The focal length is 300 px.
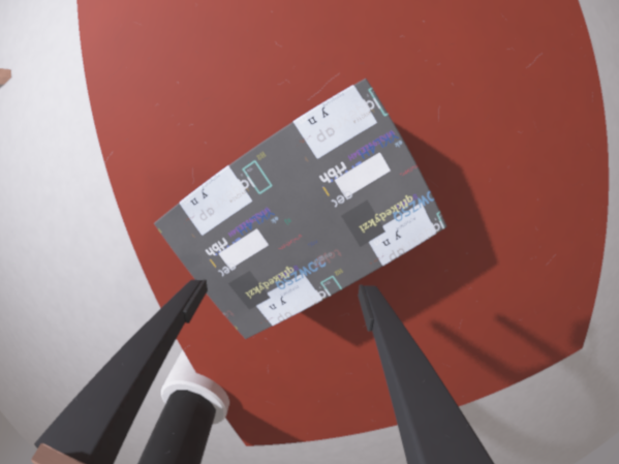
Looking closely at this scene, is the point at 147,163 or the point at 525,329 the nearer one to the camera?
the point at 147,163

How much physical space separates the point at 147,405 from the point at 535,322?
6.380ft

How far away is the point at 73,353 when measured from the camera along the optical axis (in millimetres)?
1339

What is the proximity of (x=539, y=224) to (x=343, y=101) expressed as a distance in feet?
0.87

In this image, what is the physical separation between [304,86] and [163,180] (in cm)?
15.2

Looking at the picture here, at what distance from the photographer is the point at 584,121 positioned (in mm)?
227

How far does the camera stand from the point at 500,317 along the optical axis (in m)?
0.30

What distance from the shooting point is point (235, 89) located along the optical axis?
231 millimetres

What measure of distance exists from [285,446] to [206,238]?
1860 mm

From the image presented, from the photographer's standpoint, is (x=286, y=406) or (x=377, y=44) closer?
(x=377, y=44)

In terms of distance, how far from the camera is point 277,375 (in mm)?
324

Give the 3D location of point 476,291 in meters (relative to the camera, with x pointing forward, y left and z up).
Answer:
(0.289, -0.182, -0.066)

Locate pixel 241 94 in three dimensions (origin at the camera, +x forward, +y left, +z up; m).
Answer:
(0.233, 0.058, 0.116)

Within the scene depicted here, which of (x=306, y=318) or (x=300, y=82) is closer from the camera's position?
(x=300, y=82)

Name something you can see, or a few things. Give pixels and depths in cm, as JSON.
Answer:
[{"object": "box", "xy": [304, 213], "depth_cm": 17.9}]

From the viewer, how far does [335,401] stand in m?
0.34

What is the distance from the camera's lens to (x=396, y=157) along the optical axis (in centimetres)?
16.8

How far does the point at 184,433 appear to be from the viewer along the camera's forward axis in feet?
0.83
